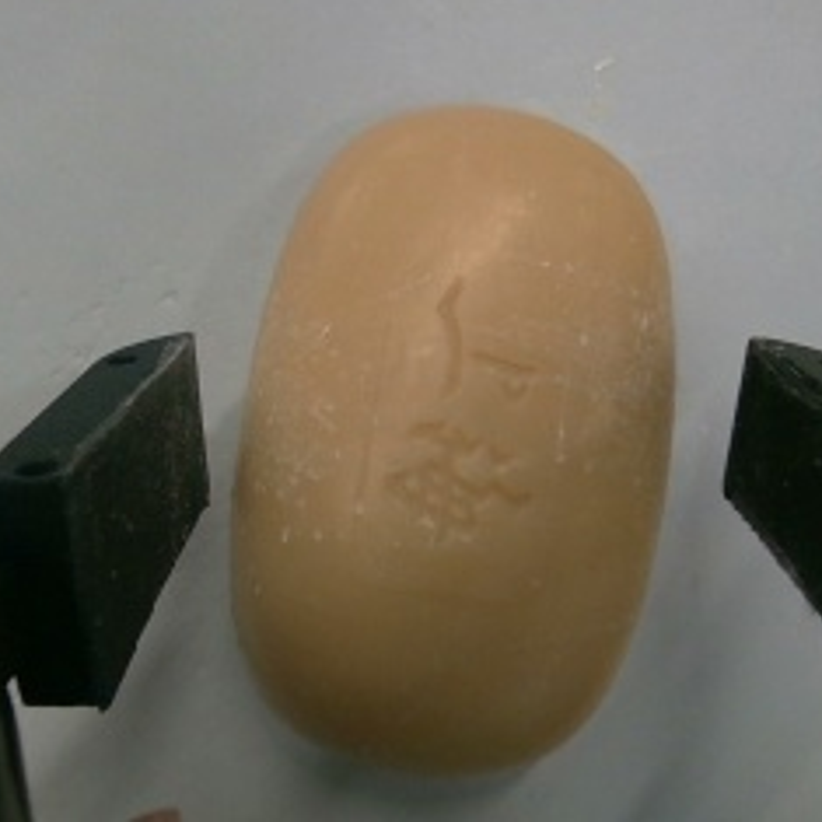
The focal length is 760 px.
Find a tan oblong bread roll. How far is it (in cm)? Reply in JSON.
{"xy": [452, 480], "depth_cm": 9.4}
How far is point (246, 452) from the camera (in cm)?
9.2
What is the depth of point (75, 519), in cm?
6.9
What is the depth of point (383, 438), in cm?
9.5
